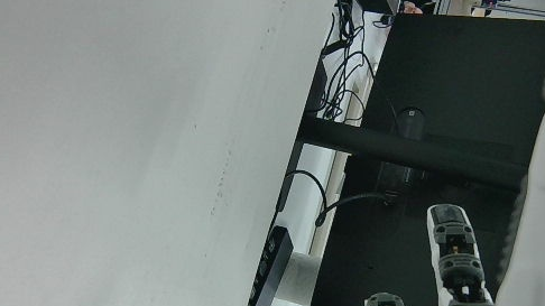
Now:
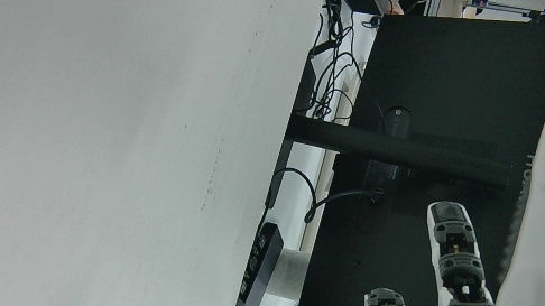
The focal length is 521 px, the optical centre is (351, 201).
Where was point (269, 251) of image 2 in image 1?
[279, 255]
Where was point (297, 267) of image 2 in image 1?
[307, 271]
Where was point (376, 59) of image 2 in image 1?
[388, 59]
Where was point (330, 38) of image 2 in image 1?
[341, 38]
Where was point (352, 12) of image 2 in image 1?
[363, 12]
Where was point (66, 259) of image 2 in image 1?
[69, 267]
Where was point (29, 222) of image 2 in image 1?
[29, 228]
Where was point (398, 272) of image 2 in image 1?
[412, 278]
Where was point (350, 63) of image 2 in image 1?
[361, 63]
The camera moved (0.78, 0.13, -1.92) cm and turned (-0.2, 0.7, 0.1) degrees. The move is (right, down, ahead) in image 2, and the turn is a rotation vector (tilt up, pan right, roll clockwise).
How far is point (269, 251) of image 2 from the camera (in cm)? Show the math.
In image 1: (279, 255)
Lens distortion: small
Without the rotation = (279, 255) rotated by (0.2, -0.7, -0.1) degrees = (273, 253)
Parallax in x = 273 - 269 = 4 px, too small to triangulate
Depth by eye ≈ 79.0 cm
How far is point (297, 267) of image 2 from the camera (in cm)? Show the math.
In image 1: (307, 271)
Lens distortion: small
Without the rotation = (307, 271) rotated by (0.2, -0.7, -0.1) degrees = (301, 269)
Parallax in x = 301 - 297 = 4 px, too small to triangulate
Depth by eye ≈ 84.9 cm
